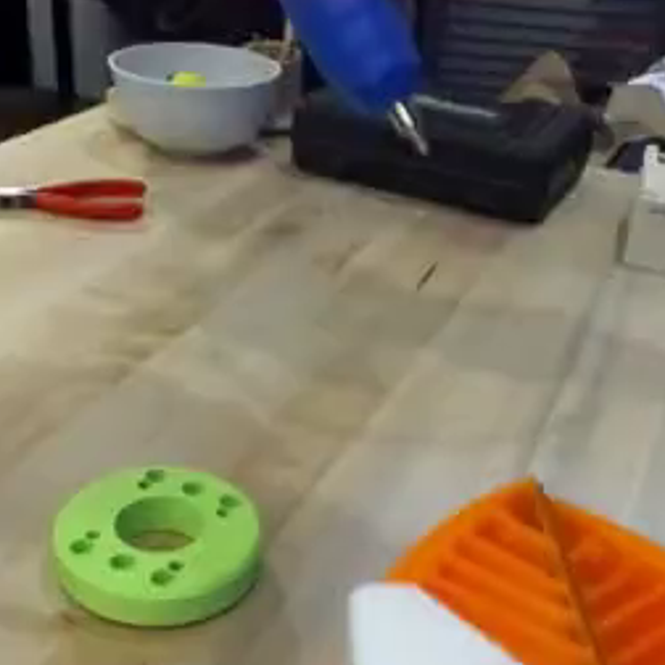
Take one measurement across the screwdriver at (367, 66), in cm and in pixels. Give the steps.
Actual size ~ 4.2 cm
Edges: (326, 80), (416, 50)
Apparent size = sqrt((416 - 326)**2 + (80 - 50)**2) = 95 px
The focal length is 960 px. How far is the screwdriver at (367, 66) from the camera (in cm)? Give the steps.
Depth = focal length * actual size / apparent size = 960 * 4.2 / 95 = 42.4 cm
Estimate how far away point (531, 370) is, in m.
0.587
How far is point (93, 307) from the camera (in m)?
0.612
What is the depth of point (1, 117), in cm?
243.6
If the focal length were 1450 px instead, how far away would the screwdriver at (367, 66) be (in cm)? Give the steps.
Depth = focal length * actual size / apparent size = 1450 * 4.2 / 95 = 64.1 cm
